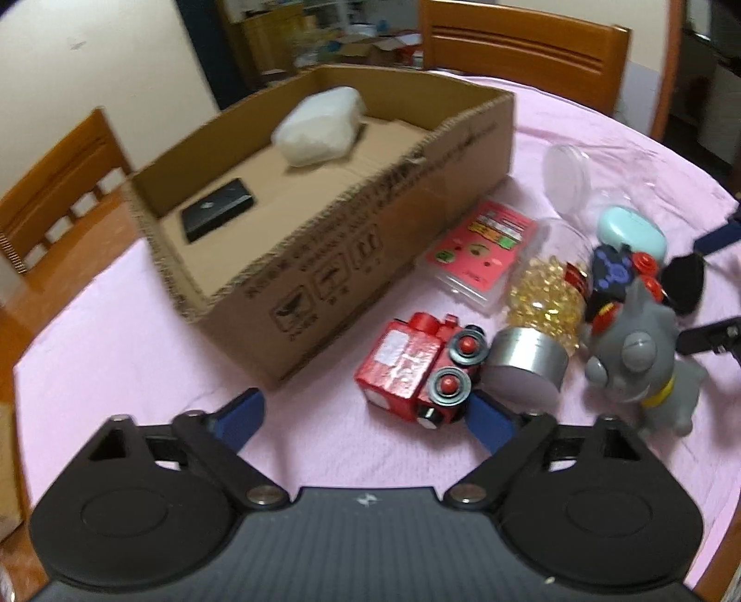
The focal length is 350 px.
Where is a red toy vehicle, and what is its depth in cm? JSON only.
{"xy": [417, 373], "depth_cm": 14.6}
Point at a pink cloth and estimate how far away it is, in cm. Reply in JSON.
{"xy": [116, 352], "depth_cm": 21.9}
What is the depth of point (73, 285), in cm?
29.5
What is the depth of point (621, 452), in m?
0.070
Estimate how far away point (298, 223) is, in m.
0.239
